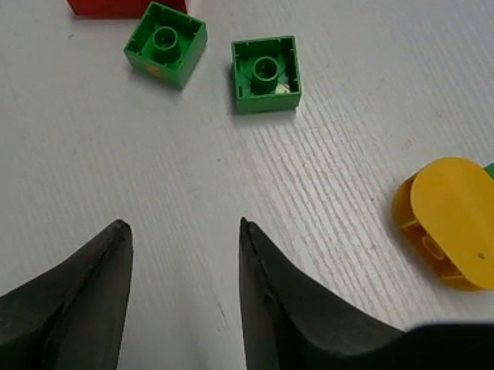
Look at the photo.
**If the green brick at [266, 72] and the green lego at [166, 45] were accidentally swapped, on which side of the green brick at [266, 72] would the green lego at [166, 45] then be, left or right?**
Right.

**If a detector's box for the green lego at [166, 45] landed squarely on the green brick at [266, 72], is the box displaced to the left or right of where it belongs?**
Right.

